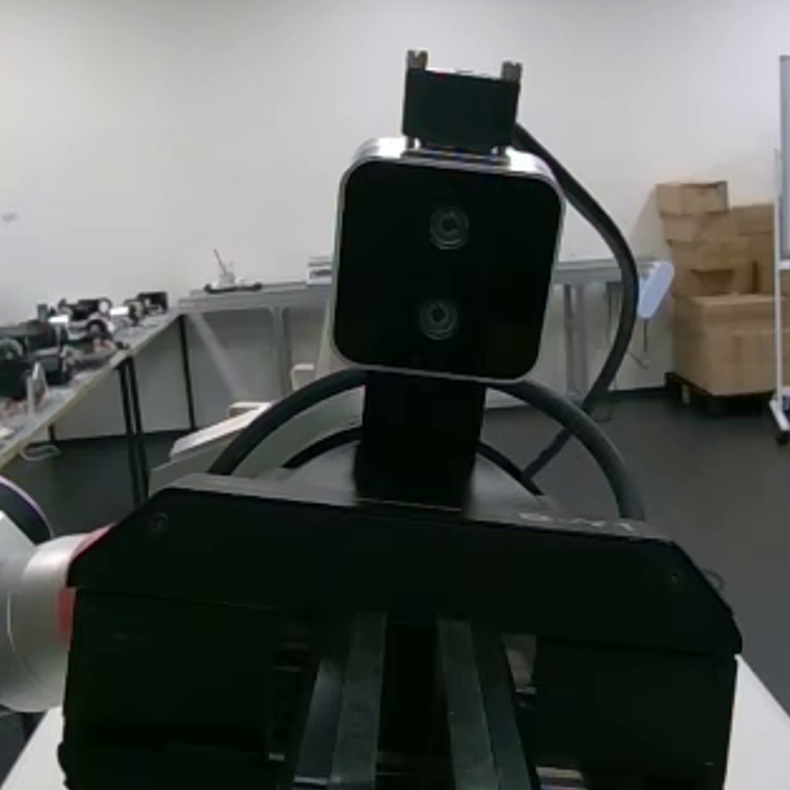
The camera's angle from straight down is 77°.
